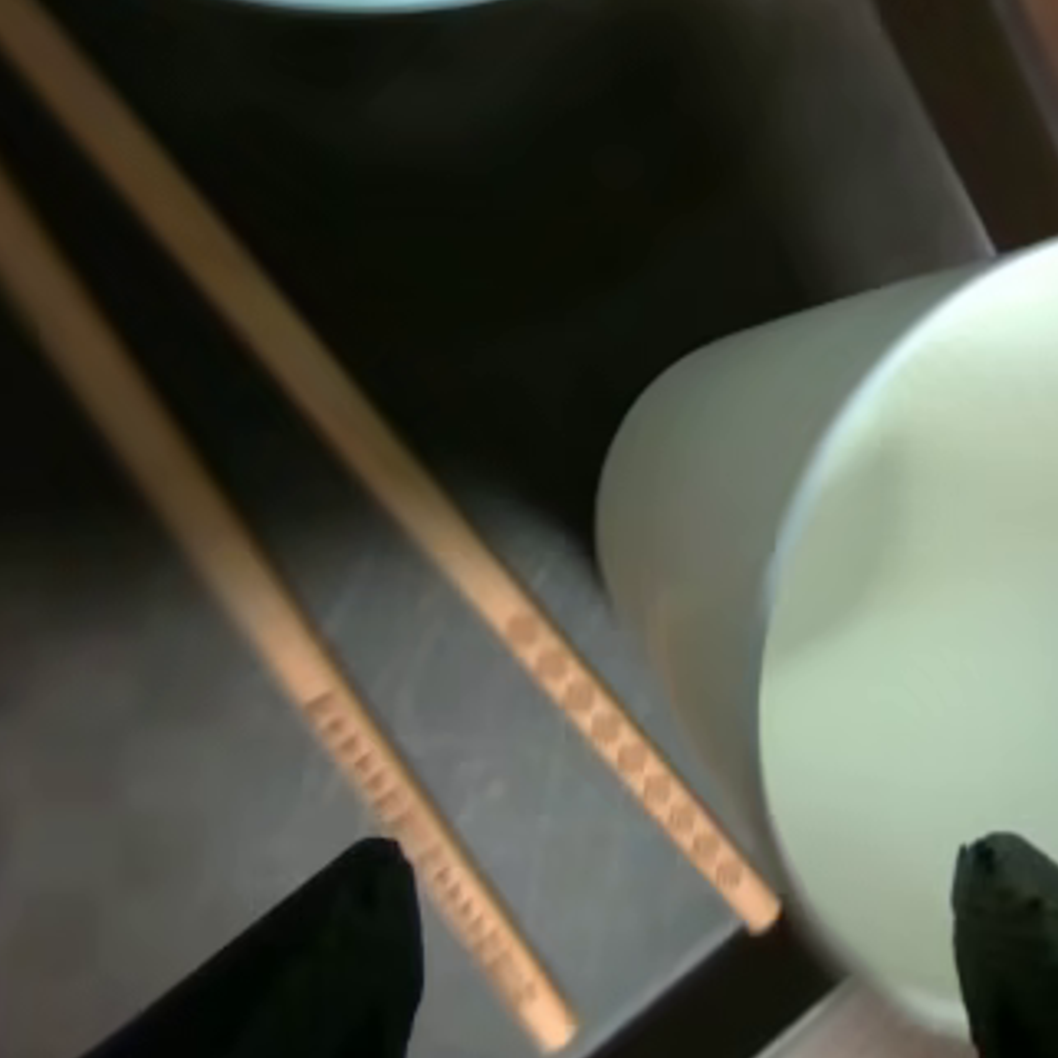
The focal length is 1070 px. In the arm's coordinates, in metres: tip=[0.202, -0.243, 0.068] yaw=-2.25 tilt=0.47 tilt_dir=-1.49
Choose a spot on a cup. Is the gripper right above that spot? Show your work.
Cup: pixel (1010, 524)
Going straight down, the gripper lands at: (501, 664)
Gap right in the image ≈ 0.065 m
Gap up in the image ≈ 0.025 m
Image right, in the arm's axes = (cos(yaw), sin(yaw)) = (cos(-2.25), sin(-2.25)) = (-0.628, -0.778)
Image up, in the arm's axes = (-sin(yaw), cos(yaw)) = (0.778, -0.628)
Move = gap right × image right + gap up × image up = 0.065 × (-0.628, -0.778) + 0.025 × (0.778, -0.628) = (-0.021, -0.066) m
Target = tip + move = (0.202, -0.243) + (-0.021, -0.066) = (0.181, -0.309) m
Distance to move = √((-0.021)² + (-0.066)²) = 0.069 m
Lined up (within 0.02 m)? 0.069 ≥ 0.02, so no
